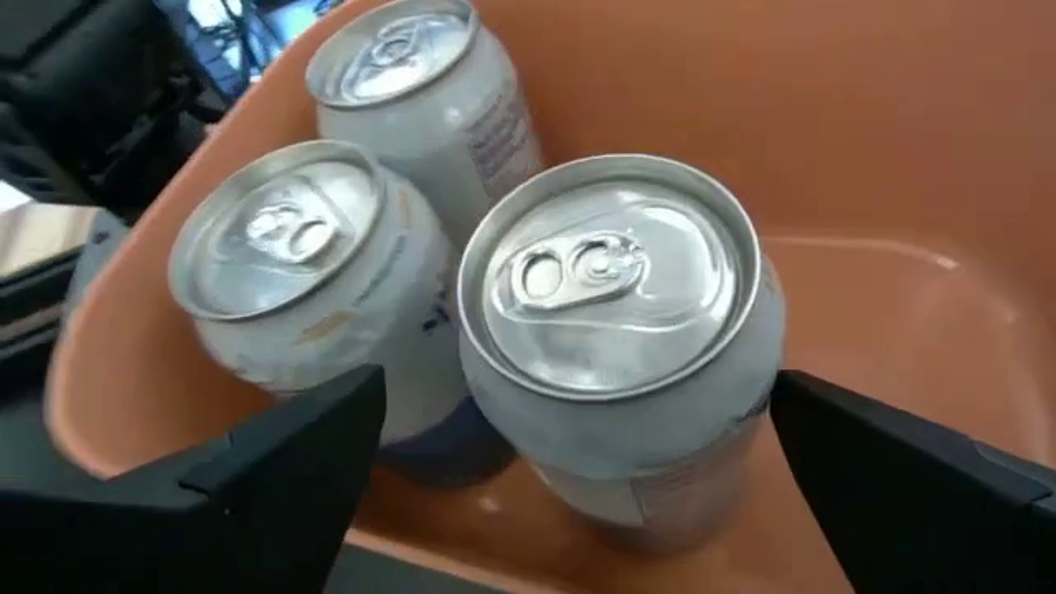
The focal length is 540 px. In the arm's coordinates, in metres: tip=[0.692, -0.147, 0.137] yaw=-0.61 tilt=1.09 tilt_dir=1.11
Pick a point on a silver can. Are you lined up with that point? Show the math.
Silver can: at (614, 337)
Spot straight below the gripper: (582, 395)
Offset right in the picture ≈ 0.009 m
Offset up in the picture ≈ 0.000 m
Picture right, in the arm's axes = (cos(yaw), sin(yaw)) = (cos(-0.61), sin(-0.61)) = (0.820, -0.573)
Picture up, in the arm's axes = (-sin(yaw), cos(yaw)) = (0.573, 0.820)
Move = offset right * picture right + offset up * picture up = 0.009 * (0.820, -0.573) + 0.000 * (0.573, 0.820) = (0.007, -0.005) m
Goal = tip + move = (0.692, -0.147) + (0.007, -0.005) = (0.699, -0.152) m
Distance to move = sqrt(0.007^2 + (-0.005)^2) = 0.009 m
Lined up (within 0.02 m)? 0.009 < 0.02, so yes
